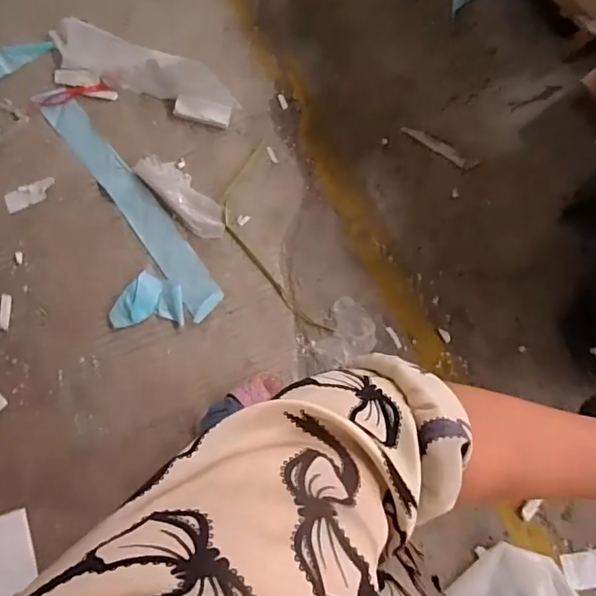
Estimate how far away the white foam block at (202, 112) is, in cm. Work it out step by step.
Opposite edges: (174, 104), (230, 118)
Actual size ≈ 17.7 cm
Size in pixels = √((230 - 174)² + (118 - 104)²) = 58 px
Focal length ≈ 480 px
Distance from the camera = focal length · actual size / size in pixels = 480 · 17.7 / 58 = 146.5 cm
